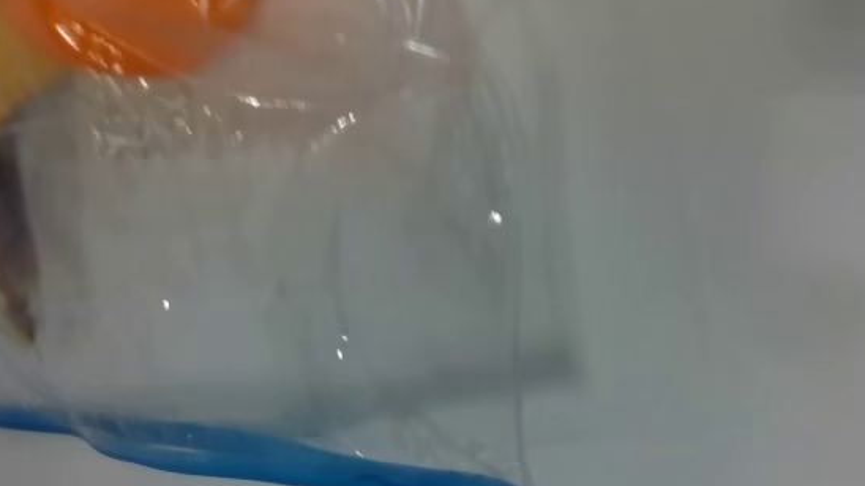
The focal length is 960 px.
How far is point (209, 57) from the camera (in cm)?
29.2
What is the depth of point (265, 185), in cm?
28.5
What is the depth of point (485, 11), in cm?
23.9
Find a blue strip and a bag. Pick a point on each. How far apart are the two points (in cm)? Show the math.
Blue strip: at (325, 471), depth ≈ 28.2 cm
Bag: at (234, 250), depth ≈ 29.4 cm
Offset in the image plane ≈ 7.2 cm
Depth offset = 29.4 - 28.2 = 1.2 cm
Distance = √(offset in the image plane² + depth offset²) = √(7.2² + 1.2²) = 7.3 cm
